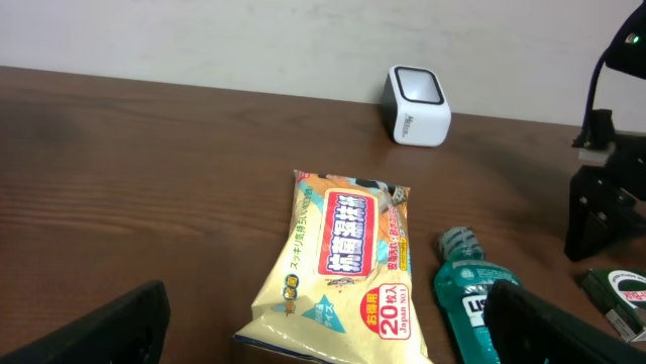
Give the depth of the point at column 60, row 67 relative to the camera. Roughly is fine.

about 20 inches

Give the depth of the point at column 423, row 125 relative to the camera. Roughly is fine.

about 19 inches

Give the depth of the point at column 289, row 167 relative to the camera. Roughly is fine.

about 16 inches

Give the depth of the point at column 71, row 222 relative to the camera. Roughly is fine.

about 12 inches

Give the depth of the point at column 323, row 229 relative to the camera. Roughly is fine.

about 11 inches

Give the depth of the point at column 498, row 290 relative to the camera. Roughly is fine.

about 3 inches

